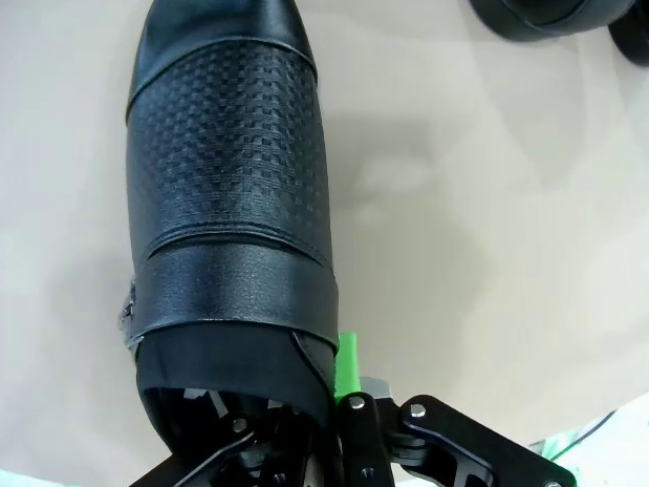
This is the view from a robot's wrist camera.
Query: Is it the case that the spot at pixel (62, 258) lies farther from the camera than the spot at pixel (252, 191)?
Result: yes
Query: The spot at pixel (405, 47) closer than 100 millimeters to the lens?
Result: no
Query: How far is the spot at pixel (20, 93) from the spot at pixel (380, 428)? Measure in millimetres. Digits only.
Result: 239
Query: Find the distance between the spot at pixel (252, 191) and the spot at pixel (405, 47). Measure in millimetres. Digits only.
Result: 117
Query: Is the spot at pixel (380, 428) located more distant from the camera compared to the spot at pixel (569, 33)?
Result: no
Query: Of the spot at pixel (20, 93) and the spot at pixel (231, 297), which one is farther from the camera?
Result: spot at pixel (20, 93)
